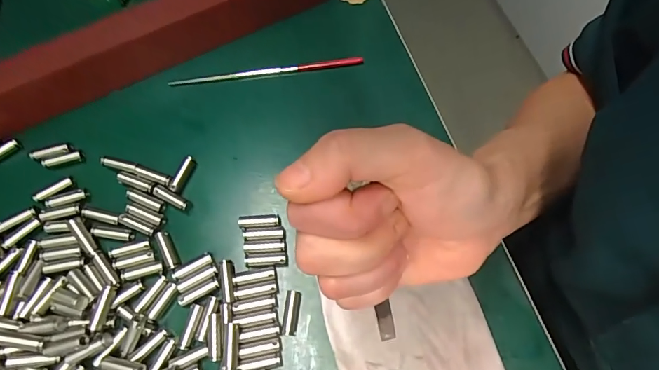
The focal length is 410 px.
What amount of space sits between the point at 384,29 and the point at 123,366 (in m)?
0.272

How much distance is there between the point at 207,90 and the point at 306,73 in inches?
2.77

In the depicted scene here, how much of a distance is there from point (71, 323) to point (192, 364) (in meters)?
0.075

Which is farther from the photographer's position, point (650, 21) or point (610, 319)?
point (650, 21)

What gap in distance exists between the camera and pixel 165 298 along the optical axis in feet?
0.783

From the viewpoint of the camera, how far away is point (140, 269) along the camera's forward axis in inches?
9.64

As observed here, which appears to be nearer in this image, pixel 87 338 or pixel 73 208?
pixel 87 338

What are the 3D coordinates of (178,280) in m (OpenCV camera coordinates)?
(-0.089, 0.056, 0.243)

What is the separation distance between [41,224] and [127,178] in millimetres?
58

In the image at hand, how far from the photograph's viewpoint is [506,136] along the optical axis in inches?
9.03

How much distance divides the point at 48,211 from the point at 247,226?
0.418ft

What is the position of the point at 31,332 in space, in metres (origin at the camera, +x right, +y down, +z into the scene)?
(-0.165, 0.082, 0.228)

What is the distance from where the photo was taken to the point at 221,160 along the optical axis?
273 mm

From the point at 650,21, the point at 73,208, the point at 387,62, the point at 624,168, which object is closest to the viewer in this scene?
the point at 624,168

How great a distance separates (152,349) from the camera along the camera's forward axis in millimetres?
230

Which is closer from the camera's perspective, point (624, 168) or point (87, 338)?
point (624, 168)

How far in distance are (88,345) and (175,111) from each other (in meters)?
0.153

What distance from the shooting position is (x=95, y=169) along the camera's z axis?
0.891ft

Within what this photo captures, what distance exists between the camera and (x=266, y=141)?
10.91 inches

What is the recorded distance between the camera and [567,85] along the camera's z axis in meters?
0.288

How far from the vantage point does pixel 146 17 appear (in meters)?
0.269

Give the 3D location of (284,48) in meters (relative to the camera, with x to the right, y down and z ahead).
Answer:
(-0.032, -0.098, 0.293)

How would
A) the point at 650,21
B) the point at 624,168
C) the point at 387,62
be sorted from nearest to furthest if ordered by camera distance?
the point at 624,168 → the point at 650,21 → the point at 387,62
